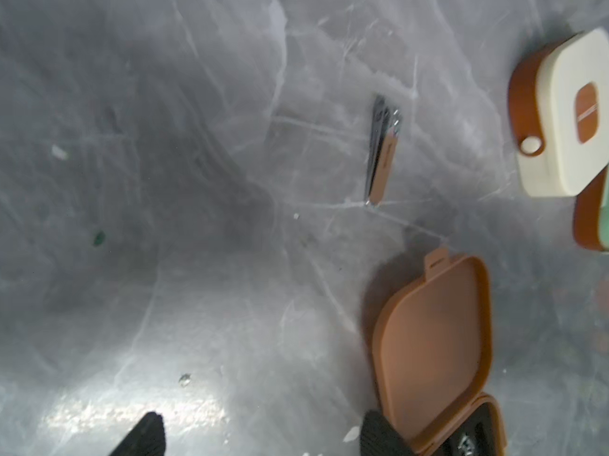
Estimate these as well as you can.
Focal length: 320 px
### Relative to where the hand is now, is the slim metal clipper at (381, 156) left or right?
Right.

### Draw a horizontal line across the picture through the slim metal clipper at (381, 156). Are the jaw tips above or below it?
Below.

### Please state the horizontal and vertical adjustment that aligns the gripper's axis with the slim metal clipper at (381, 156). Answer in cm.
Right by 6.6cm, up by 5.1cm.

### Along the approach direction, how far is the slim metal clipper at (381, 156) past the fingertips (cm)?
12.4cm.

